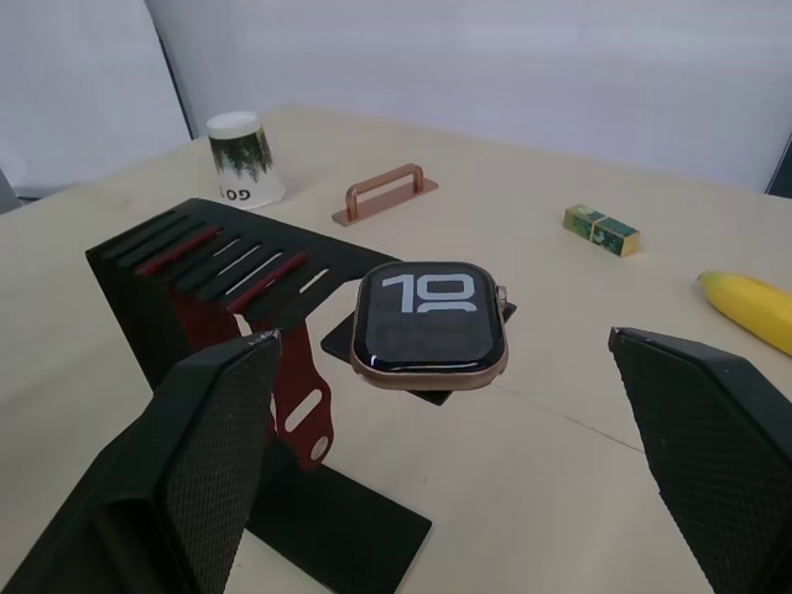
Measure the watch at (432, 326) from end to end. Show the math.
Actual size: about 3.1 cm
Edges: (354, 326), (504, 326)
Apparent size = 504 - 354 = 150 px
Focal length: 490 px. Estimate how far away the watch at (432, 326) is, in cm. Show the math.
Distance = focal length * actual size / apparent size = 490 * 3.1 / 150 = 10.1 cm
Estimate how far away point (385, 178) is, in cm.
52.7
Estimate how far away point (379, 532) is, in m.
0.249
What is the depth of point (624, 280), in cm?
41.0
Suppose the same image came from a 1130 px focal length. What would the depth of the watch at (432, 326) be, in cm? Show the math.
Distance = focal length * actual size / apparent size = 1130 * 3.1 / 150 = 23.4 cm
